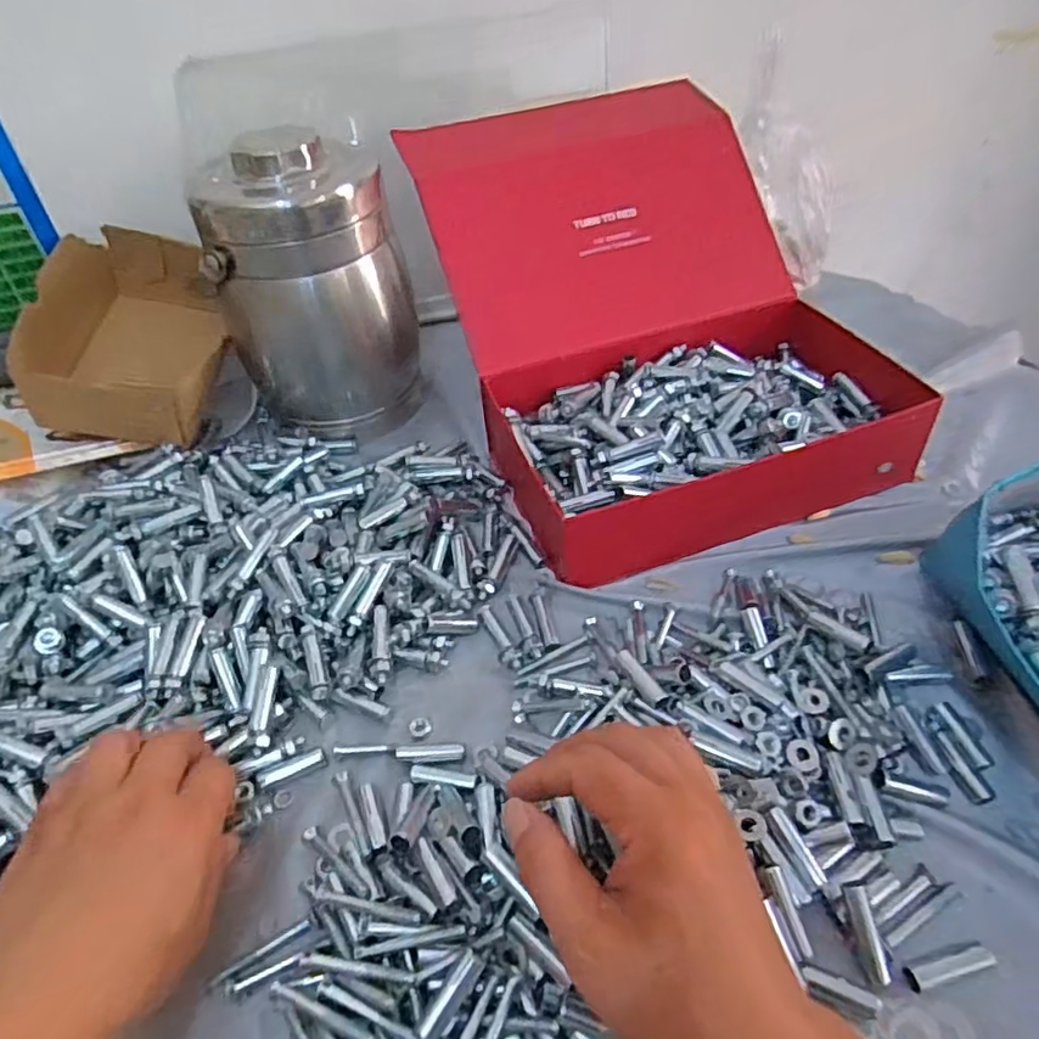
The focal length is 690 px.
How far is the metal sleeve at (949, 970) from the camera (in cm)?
31.8
